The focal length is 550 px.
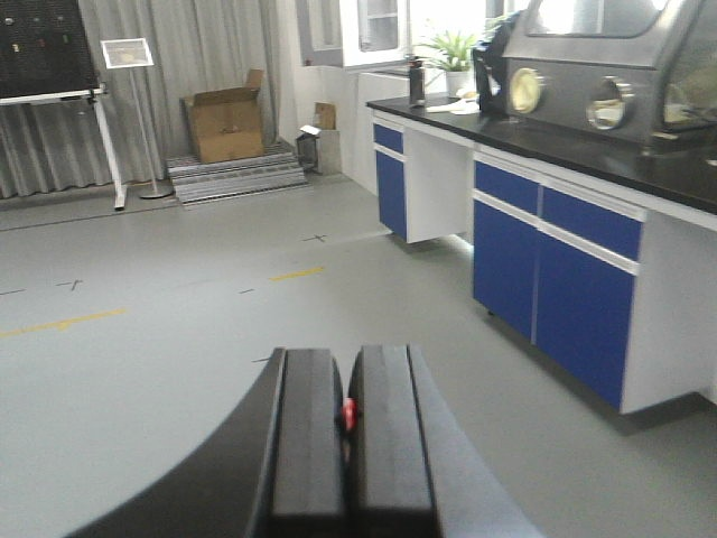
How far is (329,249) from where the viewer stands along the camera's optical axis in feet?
9.754

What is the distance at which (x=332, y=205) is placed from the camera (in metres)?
3.681

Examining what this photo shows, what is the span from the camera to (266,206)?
12.290 ft

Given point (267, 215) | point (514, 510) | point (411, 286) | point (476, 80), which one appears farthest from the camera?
point (267, 215)

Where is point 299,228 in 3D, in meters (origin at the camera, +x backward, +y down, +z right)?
(-3.316, -0.092, -0.277)

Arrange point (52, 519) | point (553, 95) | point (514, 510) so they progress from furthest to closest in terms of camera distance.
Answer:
point (553, 95) → point (52, 519) → point (514, 510)

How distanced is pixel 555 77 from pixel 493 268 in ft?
2.228

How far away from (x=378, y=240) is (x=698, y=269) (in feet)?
5.848

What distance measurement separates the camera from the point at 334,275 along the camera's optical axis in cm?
265.4

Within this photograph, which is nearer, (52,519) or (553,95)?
(52,519)

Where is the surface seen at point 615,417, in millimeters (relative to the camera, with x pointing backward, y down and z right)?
(-1610, 504, 780)

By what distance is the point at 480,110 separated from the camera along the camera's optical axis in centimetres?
228.3

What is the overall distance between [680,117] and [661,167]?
0.705 ft

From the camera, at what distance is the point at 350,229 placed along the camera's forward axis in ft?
10.624

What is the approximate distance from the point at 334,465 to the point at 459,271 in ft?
8.430

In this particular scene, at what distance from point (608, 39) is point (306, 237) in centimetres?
195.8

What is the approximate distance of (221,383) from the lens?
1880mm

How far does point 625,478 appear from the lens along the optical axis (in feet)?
4.591

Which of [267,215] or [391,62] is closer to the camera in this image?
[391,62]

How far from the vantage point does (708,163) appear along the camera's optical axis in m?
1.345

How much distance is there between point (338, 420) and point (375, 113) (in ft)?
9.224

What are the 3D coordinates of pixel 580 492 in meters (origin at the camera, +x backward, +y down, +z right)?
(-1.367, 0.613, 0.577)

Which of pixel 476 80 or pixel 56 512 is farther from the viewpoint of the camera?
pixel 476 80
